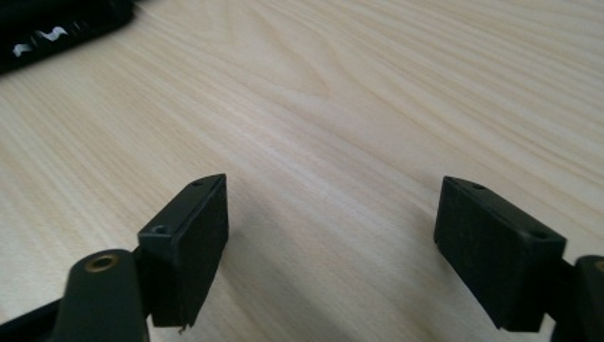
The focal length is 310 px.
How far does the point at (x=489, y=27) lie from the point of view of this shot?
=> approx. 6.0 inches
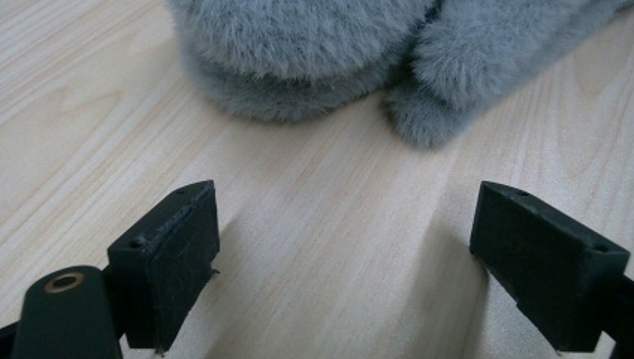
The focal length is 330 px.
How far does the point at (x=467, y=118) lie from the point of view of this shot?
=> approx. 4.8 inches
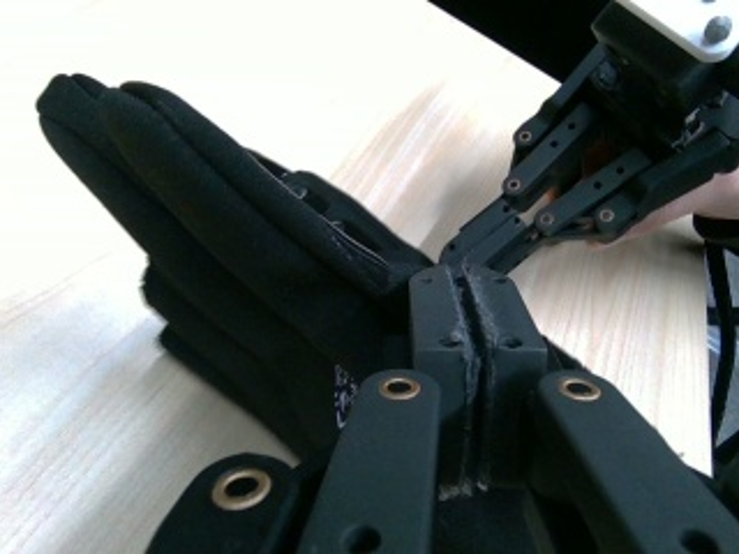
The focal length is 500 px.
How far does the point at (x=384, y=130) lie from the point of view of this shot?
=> approx. 11.0 inches
